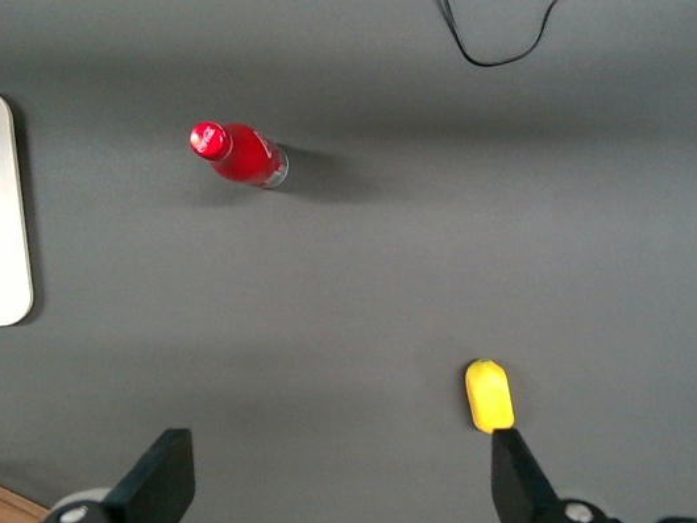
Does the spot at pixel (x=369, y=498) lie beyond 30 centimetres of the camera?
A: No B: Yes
B
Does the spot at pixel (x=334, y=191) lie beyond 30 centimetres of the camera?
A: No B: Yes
B
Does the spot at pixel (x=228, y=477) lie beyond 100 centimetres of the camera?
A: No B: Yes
A
